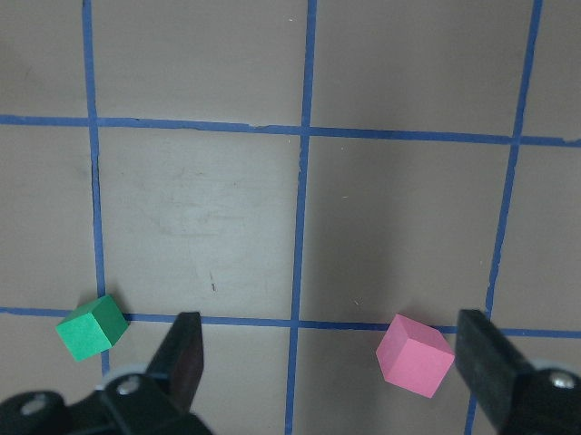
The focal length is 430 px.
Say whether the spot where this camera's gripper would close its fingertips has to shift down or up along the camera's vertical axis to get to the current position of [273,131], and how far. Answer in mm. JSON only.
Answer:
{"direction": "up", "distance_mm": 134}

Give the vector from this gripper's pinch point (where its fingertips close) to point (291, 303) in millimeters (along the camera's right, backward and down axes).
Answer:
(-19, -369, 70)

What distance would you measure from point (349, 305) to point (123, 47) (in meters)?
0.394

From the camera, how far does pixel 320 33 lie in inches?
17.95

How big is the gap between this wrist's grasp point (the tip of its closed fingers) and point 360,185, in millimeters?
348

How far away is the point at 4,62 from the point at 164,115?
0.182 meters

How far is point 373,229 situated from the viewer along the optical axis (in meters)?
0.506

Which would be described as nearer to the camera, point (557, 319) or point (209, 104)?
point (209, 104)

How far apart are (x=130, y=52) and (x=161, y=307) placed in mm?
301

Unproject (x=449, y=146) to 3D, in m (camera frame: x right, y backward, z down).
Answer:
(0.173, -0.483, -0.079)

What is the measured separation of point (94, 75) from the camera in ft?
1.528

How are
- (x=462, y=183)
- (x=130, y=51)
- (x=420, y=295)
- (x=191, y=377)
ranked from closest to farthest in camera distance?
(x=191, y=377) < (x=130, y=51) < (x=462, y=183) < (x=420, y=295)

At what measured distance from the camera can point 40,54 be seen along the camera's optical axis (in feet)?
1.511

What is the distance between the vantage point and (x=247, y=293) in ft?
1.723

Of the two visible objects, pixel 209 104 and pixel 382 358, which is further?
pixel 382 358

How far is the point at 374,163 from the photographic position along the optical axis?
1.600ft

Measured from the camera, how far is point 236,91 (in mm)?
470

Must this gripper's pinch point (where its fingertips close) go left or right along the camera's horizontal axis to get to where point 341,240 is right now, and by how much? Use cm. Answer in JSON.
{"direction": "right", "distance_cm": 4.1}

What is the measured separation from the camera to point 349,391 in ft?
1.825

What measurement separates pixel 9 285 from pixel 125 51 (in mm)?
321

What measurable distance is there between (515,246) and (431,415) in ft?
0.818

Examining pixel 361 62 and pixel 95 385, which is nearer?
pixel 361 62

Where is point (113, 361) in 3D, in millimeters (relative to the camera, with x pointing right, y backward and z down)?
(-238, -546, 187)

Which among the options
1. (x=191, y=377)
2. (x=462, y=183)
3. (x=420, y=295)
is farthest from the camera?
(x=420, y=295)

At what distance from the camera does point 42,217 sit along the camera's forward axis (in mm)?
503

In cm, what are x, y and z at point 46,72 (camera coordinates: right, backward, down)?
(-27.6, -46.5, -15.8)

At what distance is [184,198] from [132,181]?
63 millimetres
